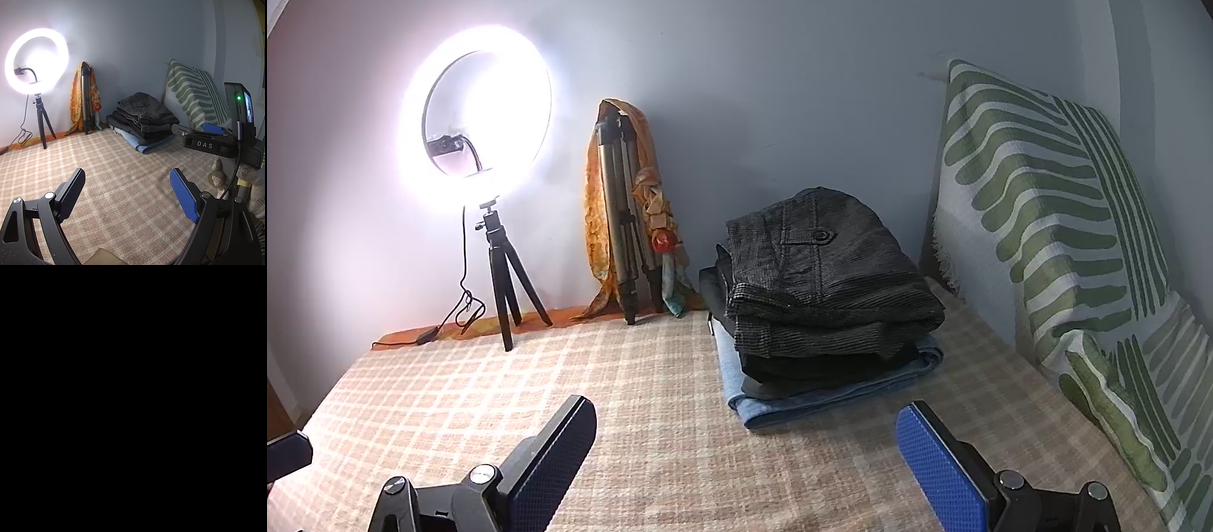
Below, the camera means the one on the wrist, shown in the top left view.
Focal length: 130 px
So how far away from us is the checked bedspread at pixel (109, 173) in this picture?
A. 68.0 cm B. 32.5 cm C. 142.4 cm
B
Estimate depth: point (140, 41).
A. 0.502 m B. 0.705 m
A
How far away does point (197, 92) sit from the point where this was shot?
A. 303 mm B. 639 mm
B
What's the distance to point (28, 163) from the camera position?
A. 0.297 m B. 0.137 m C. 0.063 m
A
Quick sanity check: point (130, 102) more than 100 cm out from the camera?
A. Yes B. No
B
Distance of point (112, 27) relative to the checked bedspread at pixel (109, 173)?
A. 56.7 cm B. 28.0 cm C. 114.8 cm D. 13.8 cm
A
